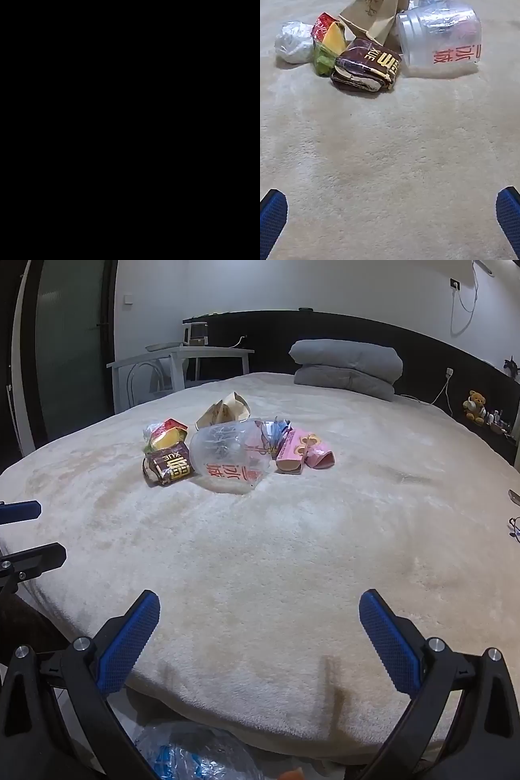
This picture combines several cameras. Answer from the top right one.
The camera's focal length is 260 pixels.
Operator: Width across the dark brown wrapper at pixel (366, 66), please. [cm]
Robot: 5.8
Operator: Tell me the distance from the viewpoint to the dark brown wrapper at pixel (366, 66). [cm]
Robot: 22.9
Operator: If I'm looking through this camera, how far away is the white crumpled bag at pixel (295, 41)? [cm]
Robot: 26.4
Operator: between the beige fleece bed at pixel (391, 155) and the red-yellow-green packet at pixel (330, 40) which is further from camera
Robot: red-yellow-green packet
